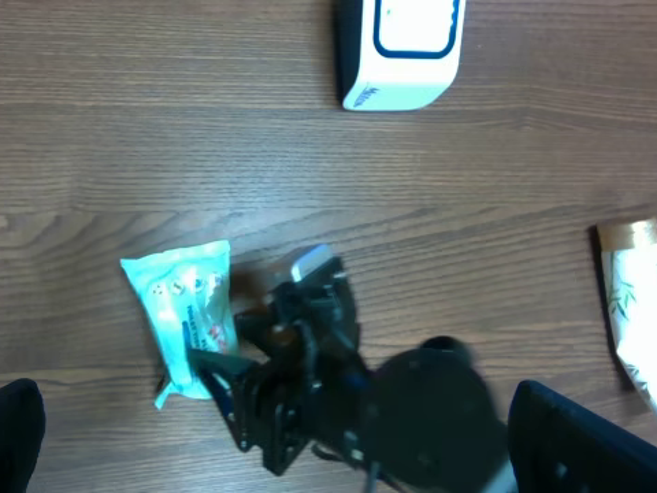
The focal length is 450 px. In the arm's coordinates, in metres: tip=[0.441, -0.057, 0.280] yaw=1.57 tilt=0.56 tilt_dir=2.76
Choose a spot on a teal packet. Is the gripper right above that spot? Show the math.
Teal packet: pixel (179, 278)
Going straight down, the gripper lands at: (191, 309)
Offset right in the picture: about -0.010 m
Offset up in the picture: about 0.024 m
Picture right, in the arm's axes = (cos(yaw), sin(yaw)) = (cos(1.57), sin(1.57)) = (0.001, 1.000)
Picture up, in the arm's axes = (-sin(yaw), cos(yaw)) = (-1.000, 0.001)
Move = offset right * picture right + offset up * picture up = -0.010 * (0.001, 1.000) + 0.024 * (-1.000, 0.001) = (-0.024, -0.010) m
New position = tip + move = (0.441, -0.057) + (-0.024, -0.010) = (0.417, -0.067) m
Length of the move = sqrt((-0.024)^2 + (-0.010)^2) = 0.026 m
Lined up (within 0.02 m)? 0.026 >= 0.02, so no
